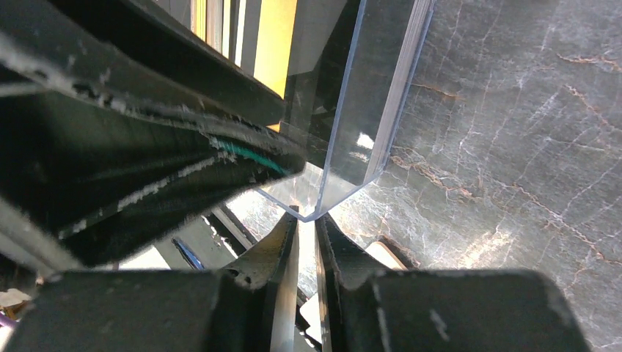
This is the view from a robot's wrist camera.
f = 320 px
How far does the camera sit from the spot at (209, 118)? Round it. I'd estimate 8 cm.
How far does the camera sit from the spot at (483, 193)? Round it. I'd estimate 14 cm.
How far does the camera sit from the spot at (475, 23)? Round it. I'd estimate 13 cm.
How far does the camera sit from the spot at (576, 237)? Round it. I'd estimate 13 cm.
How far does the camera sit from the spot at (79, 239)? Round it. I'd estimate 9 cm.
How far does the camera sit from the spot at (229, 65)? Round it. I'd estimate 11 cm.
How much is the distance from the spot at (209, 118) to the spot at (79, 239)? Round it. About 5 cm apart.
